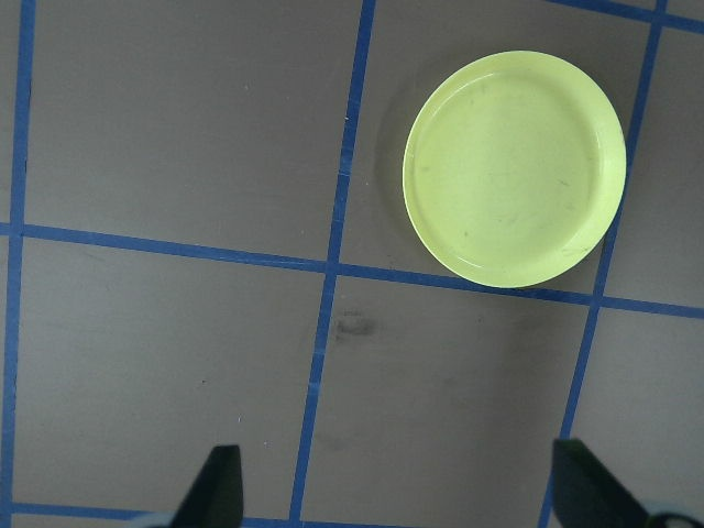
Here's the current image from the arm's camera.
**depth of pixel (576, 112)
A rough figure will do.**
0.41 metres

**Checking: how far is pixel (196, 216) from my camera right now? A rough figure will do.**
0.40 metres

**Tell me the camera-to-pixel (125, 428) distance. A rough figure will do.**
0.43 metres

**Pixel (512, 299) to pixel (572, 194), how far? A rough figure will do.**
0.10 metres

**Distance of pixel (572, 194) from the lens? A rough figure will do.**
0.43 metres

